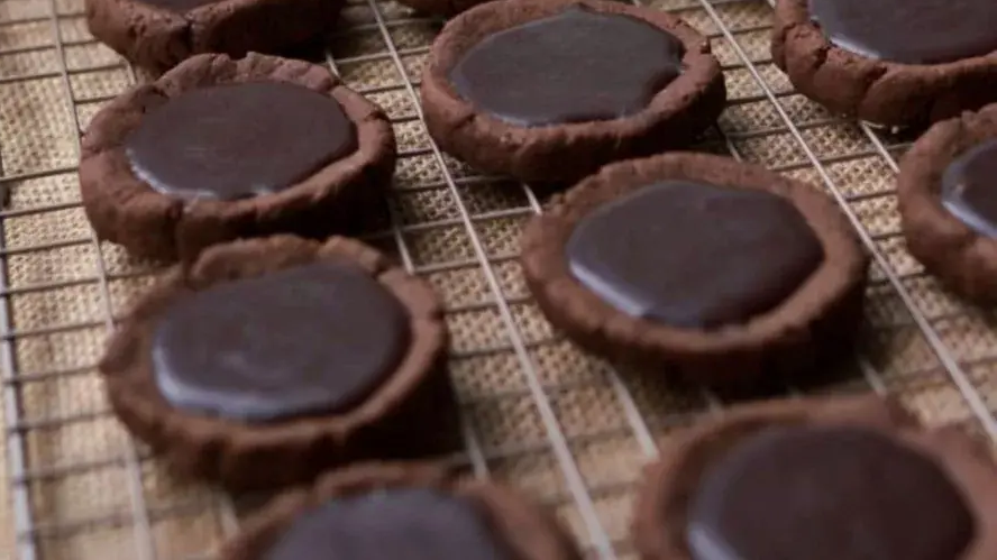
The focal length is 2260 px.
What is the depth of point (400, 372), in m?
0.41
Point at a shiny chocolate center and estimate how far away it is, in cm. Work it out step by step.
Position in the image: (280, 345)
Opposite edges: (154, 363), (405, 324)
Span in pixels = √((405 - 154)² + (363 - 324)²) = 254 px
True span ≈ 4.7 cm
Distance from the camera = focal length × true span / span in pixels = 2260 × 4.7 / 254 = 41.8 cm
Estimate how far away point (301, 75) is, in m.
0.50
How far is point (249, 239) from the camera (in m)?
0.45
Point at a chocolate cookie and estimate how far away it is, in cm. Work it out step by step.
Position in the image: (283, 364)
Opposite edges: (101, 370), (445, 357)
Span in pixels = √((445 - 101)² + (370 - 357)²) = 344 px
True span ≈ 6.4 cm
Distance from the camera = focal length × true span / span in pixels = 2260 × 6.4 / 344 = 42.0 cm
